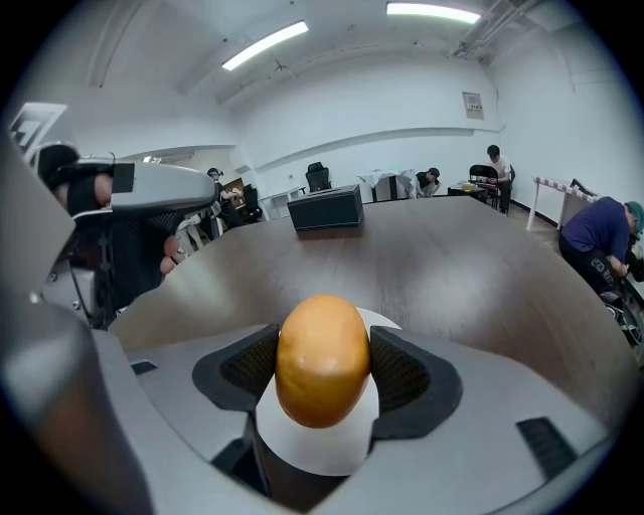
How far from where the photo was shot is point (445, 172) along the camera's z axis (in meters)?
2.487

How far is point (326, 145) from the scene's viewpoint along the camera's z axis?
287.7 centimetres

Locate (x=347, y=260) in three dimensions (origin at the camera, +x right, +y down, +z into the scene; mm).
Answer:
(47, 15, 284)

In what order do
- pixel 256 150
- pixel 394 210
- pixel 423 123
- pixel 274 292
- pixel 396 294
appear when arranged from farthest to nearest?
1. pixel 256 150
2. pixel 423 123
3. pixel 394 210
4. pixel 274 292
5. pixel 396 294

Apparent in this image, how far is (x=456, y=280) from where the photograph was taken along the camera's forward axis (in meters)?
0.172

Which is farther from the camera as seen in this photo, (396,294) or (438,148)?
(438,148)

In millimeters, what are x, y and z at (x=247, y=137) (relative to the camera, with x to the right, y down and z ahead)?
(-1866, -2839, 3024)

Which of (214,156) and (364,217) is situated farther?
(214,156)

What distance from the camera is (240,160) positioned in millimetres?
3188

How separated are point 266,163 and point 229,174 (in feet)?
4.144

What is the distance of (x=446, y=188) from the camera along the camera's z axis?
2.644 m

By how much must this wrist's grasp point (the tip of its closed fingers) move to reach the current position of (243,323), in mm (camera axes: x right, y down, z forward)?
(-113, 54, 97)

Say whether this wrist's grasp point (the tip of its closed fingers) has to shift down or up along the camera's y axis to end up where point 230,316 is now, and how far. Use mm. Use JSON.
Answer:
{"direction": "down", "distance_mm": 53}

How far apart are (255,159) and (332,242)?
4115 mm

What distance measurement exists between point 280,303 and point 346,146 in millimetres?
3486

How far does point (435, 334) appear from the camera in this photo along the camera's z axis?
126mm

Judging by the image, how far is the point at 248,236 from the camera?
60.8 centimetres

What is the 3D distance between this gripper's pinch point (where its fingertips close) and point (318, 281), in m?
0.147

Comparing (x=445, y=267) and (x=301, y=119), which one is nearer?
(x=445, y=267)

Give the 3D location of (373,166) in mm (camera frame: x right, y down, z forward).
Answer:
(1070, -1800, 2878)

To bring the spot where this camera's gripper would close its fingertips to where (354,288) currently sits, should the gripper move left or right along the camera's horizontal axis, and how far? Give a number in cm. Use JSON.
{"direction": "right", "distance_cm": 5.4}

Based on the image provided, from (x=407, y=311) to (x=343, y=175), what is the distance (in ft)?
11.372

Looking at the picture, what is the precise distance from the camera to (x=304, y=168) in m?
3.254

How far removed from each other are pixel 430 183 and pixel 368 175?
1.068 metres

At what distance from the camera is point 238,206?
155.04 inches

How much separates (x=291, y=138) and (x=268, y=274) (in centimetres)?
369.7

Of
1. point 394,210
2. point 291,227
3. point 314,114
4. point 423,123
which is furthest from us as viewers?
point 314,114
